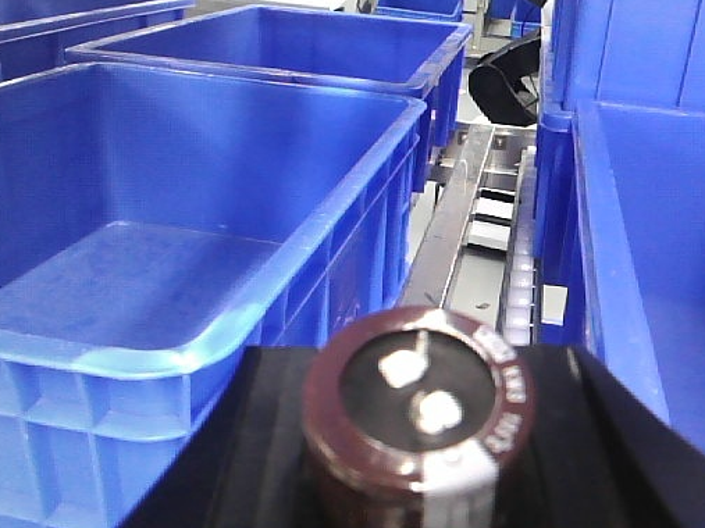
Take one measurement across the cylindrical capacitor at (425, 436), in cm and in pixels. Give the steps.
Physical size ≈ 2.6 cm
Opposite edges: (306, 436), (527, 436)
Size in pixels = 527 - 306 = 221 px
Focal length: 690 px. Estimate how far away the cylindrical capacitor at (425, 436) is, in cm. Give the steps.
Distance from the camera = focal length · physical size / size in pixels = 690 · 2.6 / 221 = 8.1 cm
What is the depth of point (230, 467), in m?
0.08
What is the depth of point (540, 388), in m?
0.10
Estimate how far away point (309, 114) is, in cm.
60.9
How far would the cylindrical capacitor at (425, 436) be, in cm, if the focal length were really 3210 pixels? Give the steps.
Distance from the camera = focal length · physical size / size in pixels = 3210 · 2.6 / 221 = 37.8 cm
